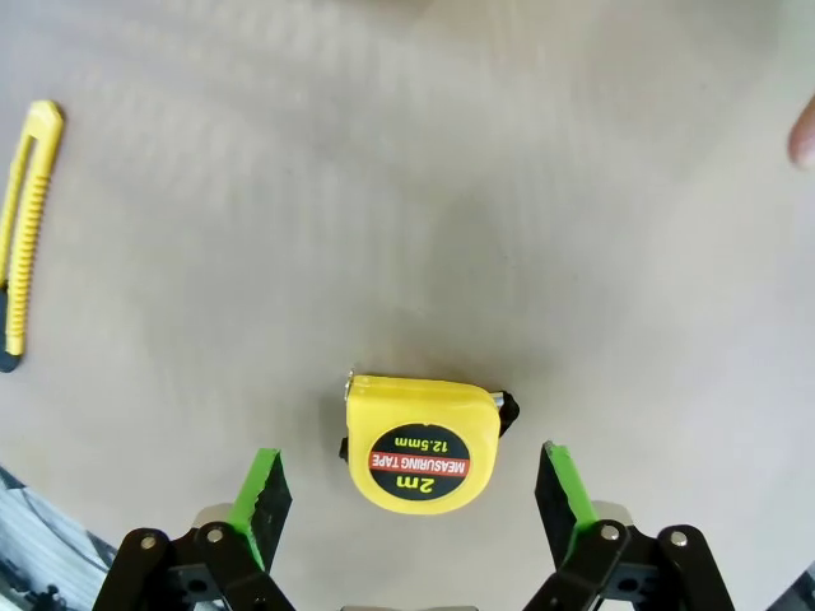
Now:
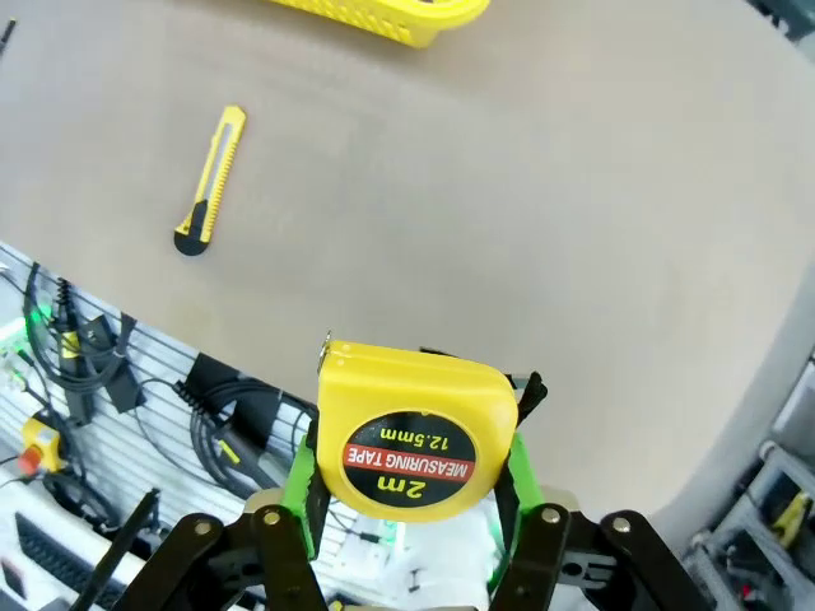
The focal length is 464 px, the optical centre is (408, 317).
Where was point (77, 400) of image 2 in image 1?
out of view
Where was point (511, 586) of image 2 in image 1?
on the gripper
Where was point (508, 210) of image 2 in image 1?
[588, 358]
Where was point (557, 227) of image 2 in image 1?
[667, 390]
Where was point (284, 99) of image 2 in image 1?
[131, 81]
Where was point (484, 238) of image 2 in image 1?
[530, 409]
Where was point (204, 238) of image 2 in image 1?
[11, 349]
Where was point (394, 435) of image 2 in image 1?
moved
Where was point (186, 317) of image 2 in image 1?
[20, 453]
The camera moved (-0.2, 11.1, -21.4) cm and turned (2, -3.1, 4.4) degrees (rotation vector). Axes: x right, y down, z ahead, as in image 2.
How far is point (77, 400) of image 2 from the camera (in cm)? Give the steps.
Match in image 1: out of view, so can't triangulate
Depth by eye ≈ 59.0 cm
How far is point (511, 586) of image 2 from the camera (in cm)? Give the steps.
Match in image 1: it moves with the camera, so can't triangulate
Depth by eye ≈ 7.6 cm
